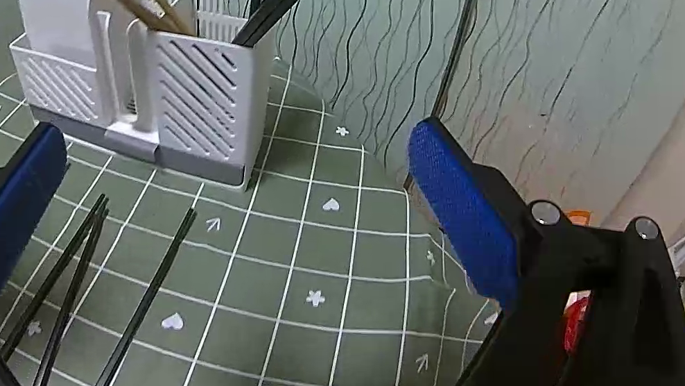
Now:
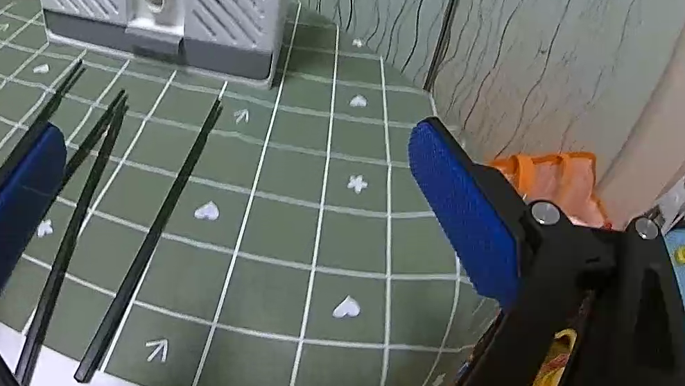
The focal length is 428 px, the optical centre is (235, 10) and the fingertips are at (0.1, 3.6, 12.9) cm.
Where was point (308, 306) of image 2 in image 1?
out of view
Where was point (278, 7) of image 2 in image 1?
[248, 124]
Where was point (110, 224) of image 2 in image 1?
[89, 328]
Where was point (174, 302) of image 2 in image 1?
out of view
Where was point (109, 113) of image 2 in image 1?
[91, 217]
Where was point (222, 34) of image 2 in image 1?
[194, 146]
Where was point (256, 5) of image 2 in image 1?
[225, 126]
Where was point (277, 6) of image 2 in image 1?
[247, 124]
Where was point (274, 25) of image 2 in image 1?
[245, 139]
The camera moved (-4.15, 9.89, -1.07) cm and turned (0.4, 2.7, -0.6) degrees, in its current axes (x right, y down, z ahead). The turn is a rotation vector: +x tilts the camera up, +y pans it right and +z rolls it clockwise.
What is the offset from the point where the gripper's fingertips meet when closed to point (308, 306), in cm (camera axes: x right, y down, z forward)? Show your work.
Match in image 1: out of view, so can't triangulate
Estimated depth ≈ 19.8 cm
Right of the camera ≈ 4.2 cm
Down from the camera ≈ 16.9 cm
From the fingertips = (right, down, depth) - fingertips = (4.2, 16.9, 19.8) - (0.1, 3.6, 12.9) = (4.1, 13.3, 6.9) cm
Between the fingers? no
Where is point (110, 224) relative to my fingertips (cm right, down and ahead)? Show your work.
Match in image 1: (89, 328)
Lens distortion: too large to triangulate
Estimated depth ≈ 24.0 cm
Right of the camera ≈ -7.9 cm
Down from the camera ≈ 13.7 cm
From the fingertips = (right, down, depth) - fingertips = (-7.9, 13.7, 24.0) - (0.1, 3.6, 12.9) = (-8.0, 10.1, 11.1) cm
Between the fingers? no
